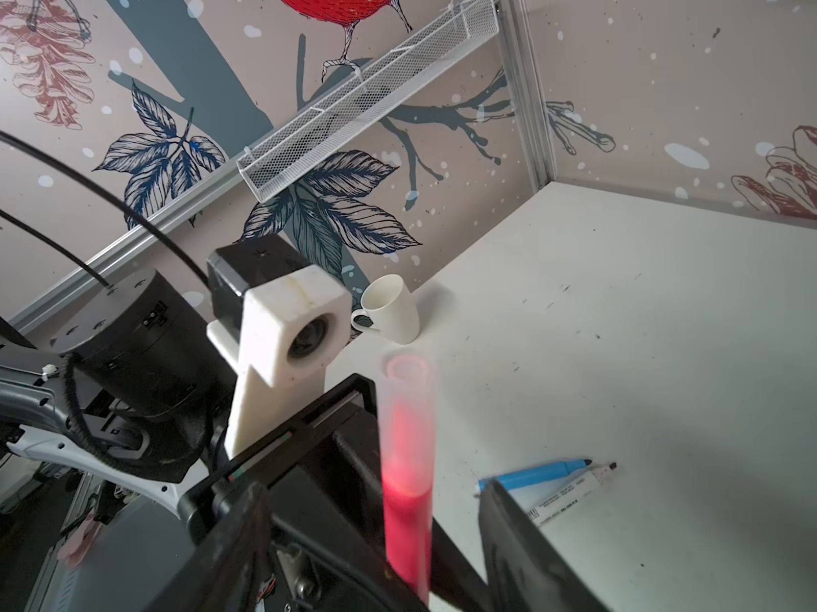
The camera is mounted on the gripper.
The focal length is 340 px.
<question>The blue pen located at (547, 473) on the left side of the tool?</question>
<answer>No</answer>
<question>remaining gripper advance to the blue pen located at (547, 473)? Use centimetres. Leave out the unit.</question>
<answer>19.1</answer>
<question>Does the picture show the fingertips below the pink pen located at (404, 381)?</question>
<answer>Yes</answer>
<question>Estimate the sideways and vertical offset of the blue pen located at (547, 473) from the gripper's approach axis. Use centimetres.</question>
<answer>right by 18.4, down by 22.8</answer>
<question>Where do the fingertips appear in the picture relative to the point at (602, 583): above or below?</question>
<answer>Above</answer>
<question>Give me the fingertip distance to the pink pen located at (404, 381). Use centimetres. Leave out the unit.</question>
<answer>3.7</answer>
